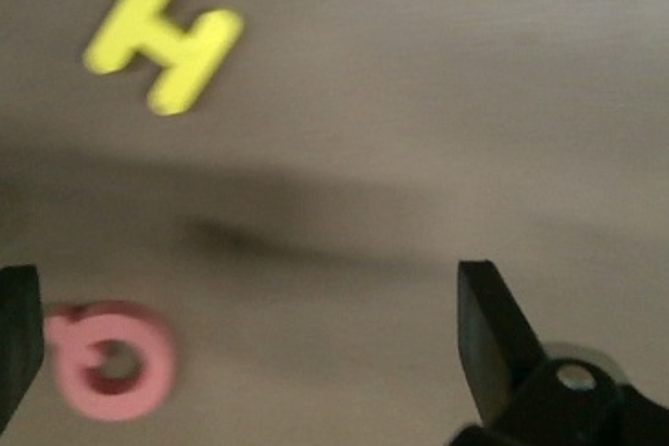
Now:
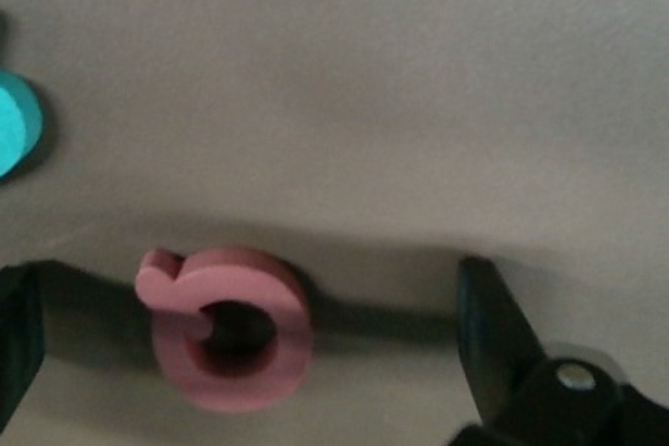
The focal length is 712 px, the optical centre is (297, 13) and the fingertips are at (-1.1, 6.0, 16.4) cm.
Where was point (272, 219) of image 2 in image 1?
[145, 281]
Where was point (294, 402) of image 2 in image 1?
[164, 415]
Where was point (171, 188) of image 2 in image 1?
[73, 259]
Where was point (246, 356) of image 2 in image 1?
[125, 380]
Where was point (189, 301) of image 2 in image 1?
[84, 339]
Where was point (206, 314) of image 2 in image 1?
[97, 349]
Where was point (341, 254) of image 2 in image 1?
[197, 306]
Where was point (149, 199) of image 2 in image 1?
[57, 267]
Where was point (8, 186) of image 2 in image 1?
out of view
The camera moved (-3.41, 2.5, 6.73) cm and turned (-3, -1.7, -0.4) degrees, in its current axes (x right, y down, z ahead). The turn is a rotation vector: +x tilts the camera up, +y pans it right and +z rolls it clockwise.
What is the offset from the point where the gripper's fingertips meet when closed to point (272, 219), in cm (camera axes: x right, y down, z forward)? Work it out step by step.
In image 1: (145, 281)
Lens distortion: small
Corrected for the turn = (145, 281) rotated by (3, 1.7, 0.4) degrees = (168, 237)
Parallax in x = 168 − 272 = -104 px
Pixels from centre = 168 − 297 = -129 px
Depth = (focal length × move right − pixels from centre × move ahead) / parallax = (712 × (-3.41) − (-129) × 6.73) / (-104) = (-2427.92 − (-868.17)) / (-104) = -1559.75 / (-104) = 15.0 cm
Right of the camera = (x − centre x) × depth / focal length = (272 − 297) × 15.0 / 712 = -0.5 cm
Down from the camera = (y − centre y) × depth / focal length = (219 − 13) × 15.0 / 712 = 4.3 cm
Offset = (right, down, depth) − fingertips = (-0.5, 4.3, 15.0) − (-1.1, 6.0, 16.4) = (0.6, -1.7, -1.4) cm
Between the fingers? maybe
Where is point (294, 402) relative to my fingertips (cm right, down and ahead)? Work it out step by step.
In image 1: (164, 415)
Lens distortion: small
Corrected for the turn = (164, 415) rotated by (3, 1.7, 0.4) degrees = (186, 365)
Parallax in x = 186 − 294 = -108 px
Pixels from centre = 186 − 297 = -111 px
Depth = (focal length × move right − pixels from centre × move ahead) / parallax = (712 × (-3.41) − (-111) × 6.73) / (-108) = (-2427.92 − (-747.03)) / (-108) = -1680.89 / (-108) = 15.6 cm
Right of the camera = (x − centre x) × depth / focal length = (294 − 297) × 15.6 / 712 = -0.1 cm
Down from the camera = (y − centre y) × depth / focal length = (402 − 13) × 15.6 / 712 = 8.5 cm
Offset = (right, down, depth) − fingertips = (-0.1, 8.5, 15.6) − (-1.1, 6.0, 16.4) = (1.0, 2.5, -0.8) cm
Between the fingers? no
